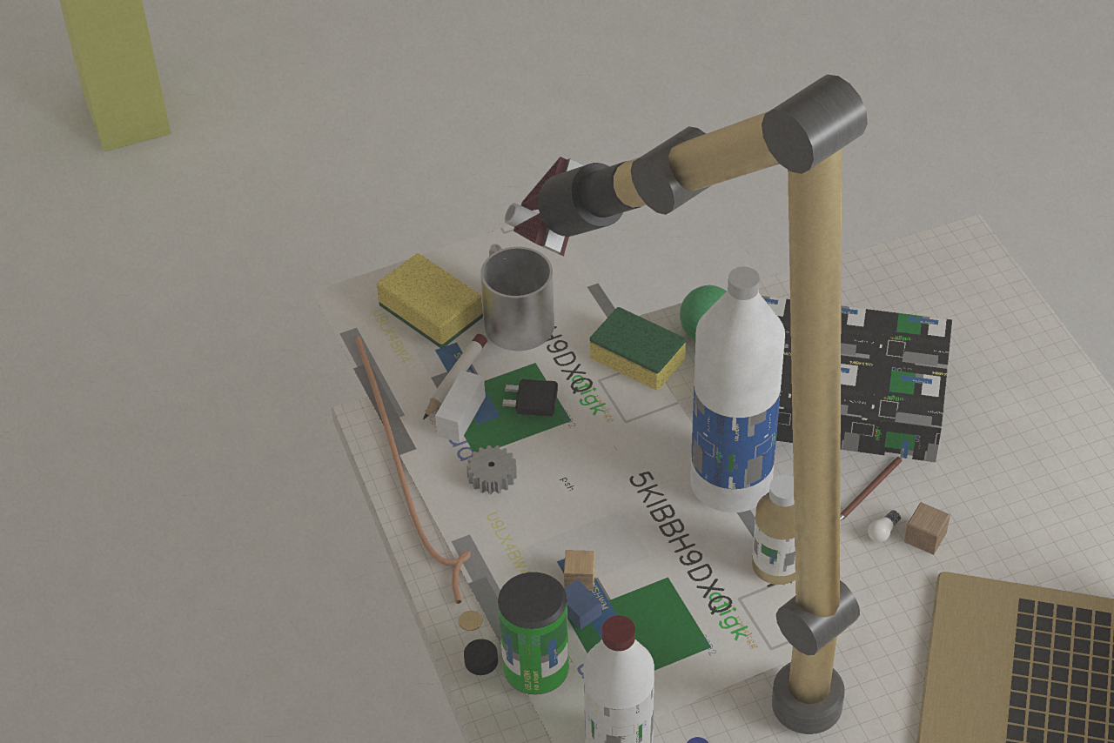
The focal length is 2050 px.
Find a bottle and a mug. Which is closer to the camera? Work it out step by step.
Bottle: pixel (775, 533), depth ~ 205.2 cm
Mug: pixel (517, 297), depth ~ 227.6 cm
Comparison: 205.2 < 227.6
Closer to the camera: bottle
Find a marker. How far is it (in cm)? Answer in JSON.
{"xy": [455, 371], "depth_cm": 230.2}
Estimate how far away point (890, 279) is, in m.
2.405
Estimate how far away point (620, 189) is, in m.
1.752
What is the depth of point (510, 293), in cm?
238.0
